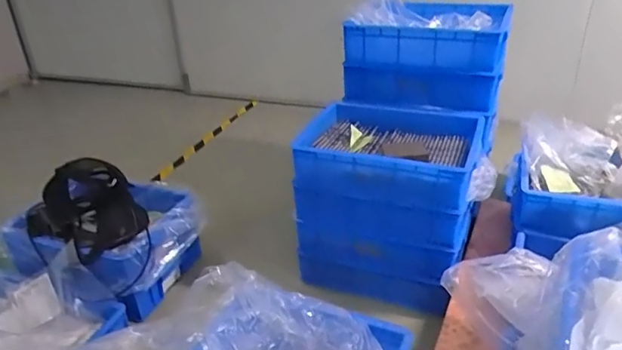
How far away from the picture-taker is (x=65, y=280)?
3.956 feet

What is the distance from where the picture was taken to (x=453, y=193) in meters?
1.02

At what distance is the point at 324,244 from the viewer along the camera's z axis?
1.22 m

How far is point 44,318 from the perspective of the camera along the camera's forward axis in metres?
1.18

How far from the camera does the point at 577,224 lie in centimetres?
106.3

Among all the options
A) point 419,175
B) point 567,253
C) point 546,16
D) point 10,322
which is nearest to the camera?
point 567,253

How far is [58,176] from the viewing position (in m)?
1.29

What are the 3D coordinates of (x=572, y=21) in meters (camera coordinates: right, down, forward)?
(0.956, -0.562, 1.782)

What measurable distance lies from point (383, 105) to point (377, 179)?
27.2 cm

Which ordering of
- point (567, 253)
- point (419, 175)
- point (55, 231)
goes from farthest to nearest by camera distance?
point (55, 231) → point (419, 175) → point (567, 253)

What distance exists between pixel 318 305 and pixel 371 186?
0.38 meters

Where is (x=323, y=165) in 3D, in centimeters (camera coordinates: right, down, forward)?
(2.8, -2.1, 110.3)

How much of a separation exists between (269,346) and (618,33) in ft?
5.55

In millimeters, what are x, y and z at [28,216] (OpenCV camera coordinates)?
(-770, 112, 1328)

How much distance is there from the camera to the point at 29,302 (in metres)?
1.22

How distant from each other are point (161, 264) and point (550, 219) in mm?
921

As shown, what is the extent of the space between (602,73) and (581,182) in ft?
2.77

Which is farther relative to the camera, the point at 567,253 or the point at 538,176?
the point at 538,176

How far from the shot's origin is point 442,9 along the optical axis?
131.8 cm

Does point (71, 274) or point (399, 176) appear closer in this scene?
point (399, 176)

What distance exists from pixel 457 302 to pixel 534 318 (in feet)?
1.07

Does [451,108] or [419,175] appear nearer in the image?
[419,175]

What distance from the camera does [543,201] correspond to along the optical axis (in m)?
1.07
